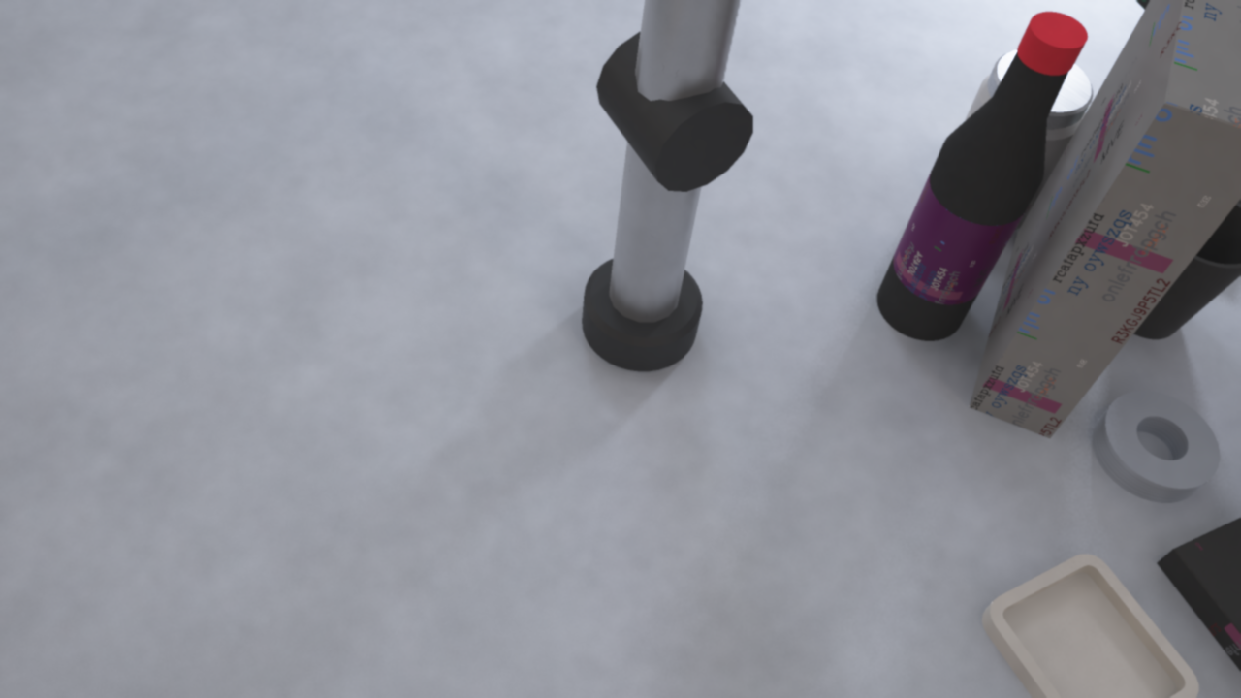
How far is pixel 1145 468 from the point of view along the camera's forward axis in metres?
0.650

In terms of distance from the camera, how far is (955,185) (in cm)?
61.6

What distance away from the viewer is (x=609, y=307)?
26.31 inches

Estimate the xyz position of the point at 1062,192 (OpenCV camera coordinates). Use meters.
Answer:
(0.272, -0.097, 0.660)

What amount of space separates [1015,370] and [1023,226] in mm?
165

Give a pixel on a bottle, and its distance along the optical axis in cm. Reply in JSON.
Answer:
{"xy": [979, 188], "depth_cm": 60.6}

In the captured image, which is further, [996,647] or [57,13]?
[57,13]

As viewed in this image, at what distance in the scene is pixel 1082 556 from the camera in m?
0.619

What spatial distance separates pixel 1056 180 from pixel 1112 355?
14.8 cm

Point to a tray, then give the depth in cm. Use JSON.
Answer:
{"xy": [1085, 637], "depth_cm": 60.0}

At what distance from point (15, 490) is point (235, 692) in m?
0.181

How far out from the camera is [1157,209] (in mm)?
524

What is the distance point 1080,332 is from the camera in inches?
23.74

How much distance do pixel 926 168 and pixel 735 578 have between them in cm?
38.0

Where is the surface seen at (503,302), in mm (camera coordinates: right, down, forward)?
(-77, -30, 708)

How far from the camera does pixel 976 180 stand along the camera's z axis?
60.5 cm

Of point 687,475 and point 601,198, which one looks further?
point 601,198

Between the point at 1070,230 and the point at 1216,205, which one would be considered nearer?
the point at 1216,205

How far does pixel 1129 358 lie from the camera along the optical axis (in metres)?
0.724
